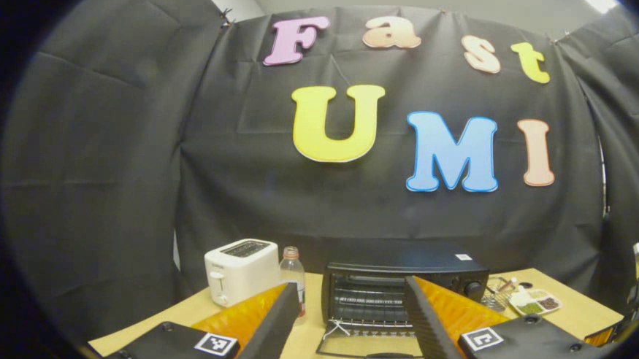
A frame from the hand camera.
Say which is more distant from the camera: the surface at (x=481, y=332) or the surface at (x=218, y=199). Answer: the surface at (x=218, y=199)
Work out which of the surface at (x=451, y=244) and the surface at (x=366, y=87) is closer to the camera. Answer: the surface at (x=451, y=244)
Work out how far the surface at (x=537, y=169) is from the camera's viewpoint. Answer: 25.8 in
i need the depth for the surface at (x=265, y=115) Answer: 35.5 in
how far the surface at (x=537, y=169) from the surface at (x=218, y=199) Answer: 53.3 in
So how far away from us is the surface at (x=152, y=133) in this picture? Answer: 28.7 in
